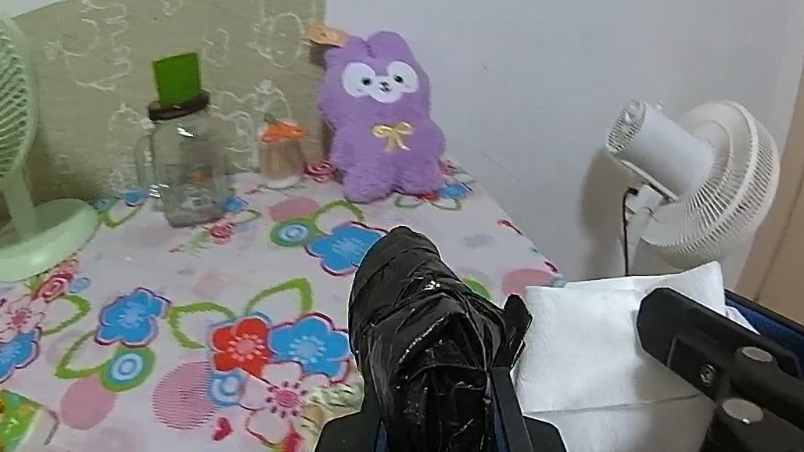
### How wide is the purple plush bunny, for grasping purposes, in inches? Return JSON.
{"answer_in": 4.6}

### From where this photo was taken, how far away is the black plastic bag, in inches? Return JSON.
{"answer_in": 4.4}

